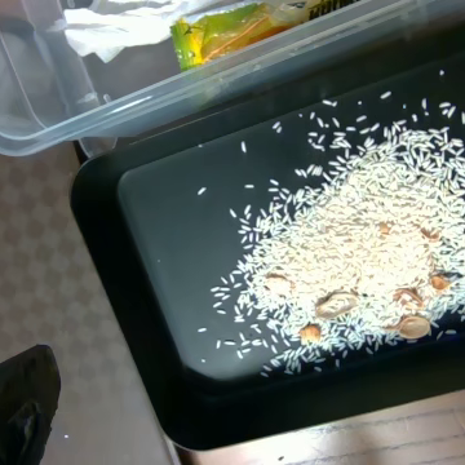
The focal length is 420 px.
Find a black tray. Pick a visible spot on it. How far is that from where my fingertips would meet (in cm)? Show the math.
Where the fingertips would meet: at (258, 384), depth: about 9.5 cm
Black tray: at (221, 407), depth: about 28.6 cm
Ahead = object depth - fingertip depth = 28.6 - 9.5 = 19.1 cm
Right of the fingertips: about -2.6 cm
Down from the fingertips: about 8.6 cm
Total distance = sqrt(ahead^2 + right^2 + down^2) = sqrt(19.1^2 + (-2.6)^2 + 8.6^2) = 21.1 cm
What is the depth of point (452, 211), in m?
0.252
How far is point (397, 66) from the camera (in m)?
0.240
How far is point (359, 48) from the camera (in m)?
0.230
